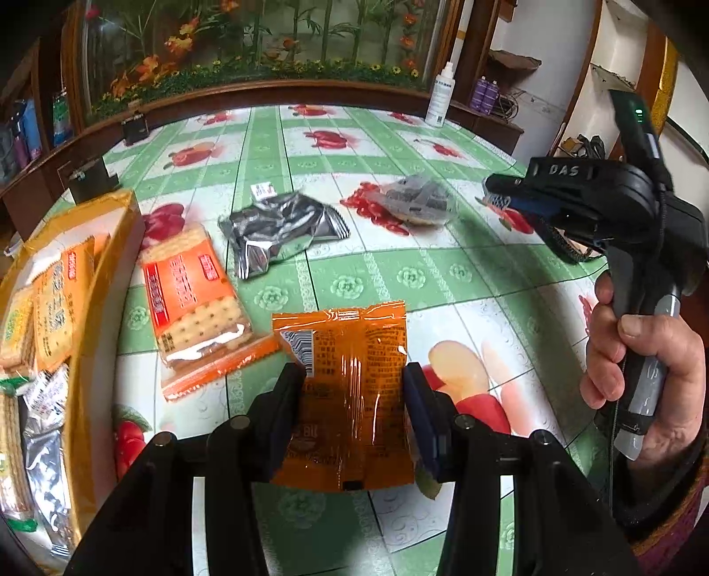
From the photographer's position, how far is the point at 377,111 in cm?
52.8

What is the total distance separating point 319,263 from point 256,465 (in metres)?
0.153

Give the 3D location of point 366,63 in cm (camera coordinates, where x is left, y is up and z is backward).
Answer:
(-6.7, 113.5, -95.2)

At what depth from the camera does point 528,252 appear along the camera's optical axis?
0.840 ft

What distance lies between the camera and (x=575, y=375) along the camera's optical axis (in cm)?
16.5

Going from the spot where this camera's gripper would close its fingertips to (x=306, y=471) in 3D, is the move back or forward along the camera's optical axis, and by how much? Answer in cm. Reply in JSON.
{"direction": "back", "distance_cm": 3.6}

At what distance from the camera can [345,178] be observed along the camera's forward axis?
0.934 ft

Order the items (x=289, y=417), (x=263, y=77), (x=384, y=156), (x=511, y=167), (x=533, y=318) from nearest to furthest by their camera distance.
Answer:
(x=289, y=417) → (x=533, y=318) → (x=384, y=156) → (x=511, y=167) → (x=263, y=77)

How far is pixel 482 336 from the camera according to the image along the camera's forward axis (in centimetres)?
17.7

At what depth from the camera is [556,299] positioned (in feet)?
0.712

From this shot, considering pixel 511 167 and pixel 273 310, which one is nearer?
pixel 273 310

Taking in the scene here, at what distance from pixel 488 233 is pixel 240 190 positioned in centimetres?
26.6

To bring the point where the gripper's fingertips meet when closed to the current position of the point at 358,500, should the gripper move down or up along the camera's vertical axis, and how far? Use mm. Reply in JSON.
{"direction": "down", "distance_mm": 63}

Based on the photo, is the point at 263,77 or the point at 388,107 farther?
the point at 388,107

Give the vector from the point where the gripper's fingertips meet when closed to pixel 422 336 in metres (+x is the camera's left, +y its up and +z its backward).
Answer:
(-0.046, 0.010, -0.040)

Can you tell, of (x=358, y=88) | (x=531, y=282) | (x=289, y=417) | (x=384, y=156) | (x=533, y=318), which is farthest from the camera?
(x=358, y=88)

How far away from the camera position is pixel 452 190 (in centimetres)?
31.2

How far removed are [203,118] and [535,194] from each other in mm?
606

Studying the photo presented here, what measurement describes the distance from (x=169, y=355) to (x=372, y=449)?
0.110 m

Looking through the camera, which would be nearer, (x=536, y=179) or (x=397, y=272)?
(x=536, y=179)

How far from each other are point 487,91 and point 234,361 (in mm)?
1637

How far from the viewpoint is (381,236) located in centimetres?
22.6

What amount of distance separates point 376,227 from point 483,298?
0.358ft

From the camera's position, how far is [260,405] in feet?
0.273

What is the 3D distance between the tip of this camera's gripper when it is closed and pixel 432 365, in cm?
5.7

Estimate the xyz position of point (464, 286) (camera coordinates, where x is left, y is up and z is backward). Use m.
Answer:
(-0.090, 0.009, -0.205)

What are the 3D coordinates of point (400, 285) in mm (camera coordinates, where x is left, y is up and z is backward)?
(-35, 9, -195)
